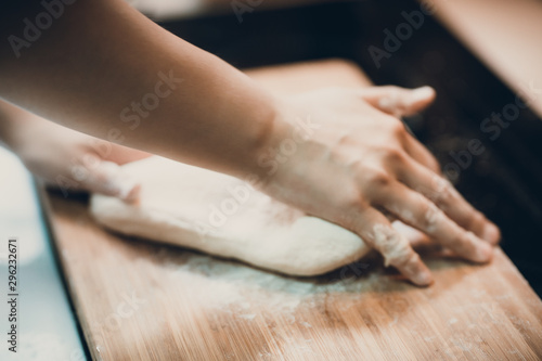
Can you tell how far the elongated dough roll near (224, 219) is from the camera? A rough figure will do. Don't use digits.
fifty-one centimetres
